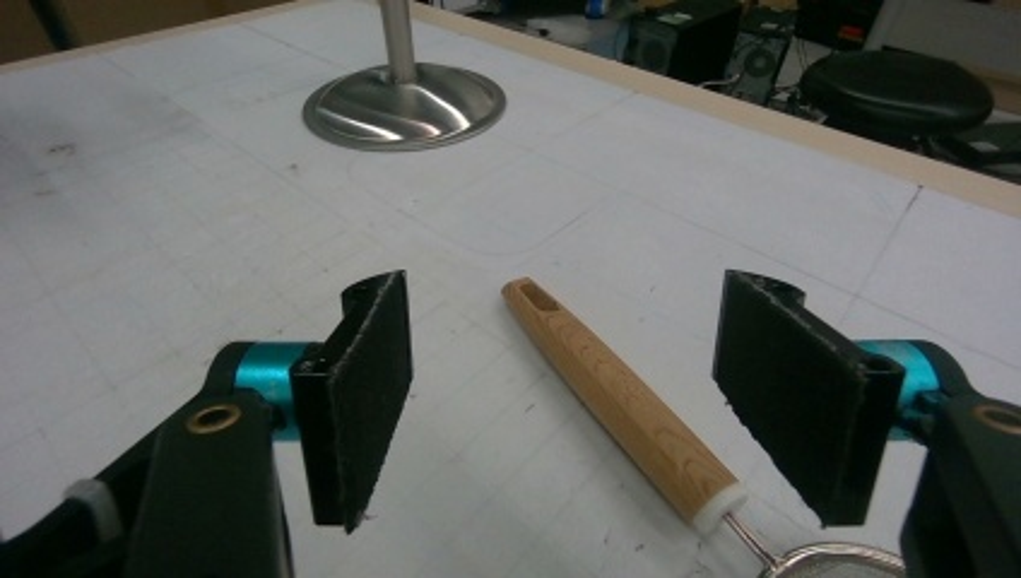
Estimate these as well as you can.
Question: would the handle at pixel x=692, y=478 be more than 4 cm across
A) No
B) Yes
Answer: A

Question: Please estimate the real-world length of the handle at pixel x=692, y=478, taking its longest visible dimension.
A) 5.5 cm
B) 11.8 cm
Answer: B

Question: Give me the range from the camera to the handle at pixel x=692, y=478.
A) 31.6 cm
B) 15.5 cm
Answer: B

